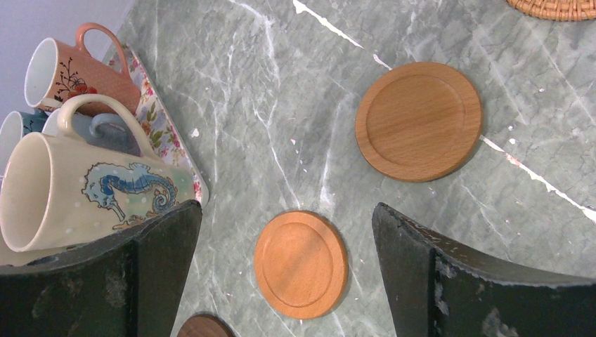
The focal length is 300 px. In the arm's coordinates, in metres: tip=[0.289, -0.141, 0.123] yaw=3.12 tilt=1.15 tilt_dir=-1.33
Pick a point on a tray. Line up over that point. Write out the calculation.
Tray: at (152, 115)
Where the gripper would land: (358, 215)
Offset right in the picture ≈ -0.273 m
Offset up in the picture ≈ 0.133 m
Picture right, in the arm's axes = (cos(yaw), sin(yaw)) = (cos(3.12), sin(3.12)) = (-1.000, 0.022)
Picture up, in the arm's axes = (-sin(yaw), cos(yaw)) = (-0.022, -1.000)
Move = offset right × picture right + offset up × picture up = -0.273 × (-1.000, 0.022) + 0.133 × (-0.022, -1.000) = (0.270, -0.139) m
Target = tip + move = (0.289, -0.141) + (0.270, -0.139) = (0.559, -0.280) m
Distance to move = √(0.270² + (-0.139)²) = 0.304 m
Lined up before moving (within 0.02 m)? 0.304 ≥ 0.02, so no
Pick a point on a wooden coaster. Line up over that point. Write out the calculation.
Wooden coaster: at (419, 116)
Where the gripper would land: (358, 215)
Offset right in the picture ≈ 0.052 m
Offset up in the picture ≈ 0.071 m
Picture right, in the arm's axes = (cos(yaw), sin(yaw)) = (cos(3.12), sin(3.12)) = (-1.000, 0.022)
Picture up, in the arm's axes = (-sin(yaw), cos(yaw)) = (-0.022, -1.000)
Move = offset right × picture right + offset up × picture up = 0.052 × (-1.000, 0.022) + 0.071 × (-0.022, -1.000) = (-0.054, -0.070) m
Target = tip + move = (0.289, -0.141) + (-0.054, -0.070) = (0.235, -0.211) m
Distance to move = √((-0.054)² + (-0.070)²) = 0.088 m
Lined up before moving (within 0.02 m)? 0.088 ≥ 0.02, so no
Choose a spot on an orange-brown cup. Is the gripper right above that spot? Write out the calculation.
Orange-brown cup: at (67, 74)
Where the gripper would land: (358, 215)
Offset right in the picture ≈ -0.289 m
Offset up in the picture ≈ 0.153 m
Picture right, in the arm's axes = (cos(yaw), sin(yaw)) = (cos(3.12), sin(3.12)) = (-1.000, 0.022)
Picture up, in the arm's axes = (-sin(yaw), cos(yaw)) = (-0.022, -1.000)
Move = offset right × picture right + offset up × picture up = -0.289 × (-1.000, 0.022) + 0.153 × (-0.022, -1.000) = (0.286, -0.159) m
Target = tip + move = (0.289, -0.141) + (0.286, -0.159) = (0.575, -0.300) m
Distance to move = √(0.286² + (-0.159)²) = 0.327 m
Lined up (within 0.02 m)? 0.327 ≥ 0.02, so no
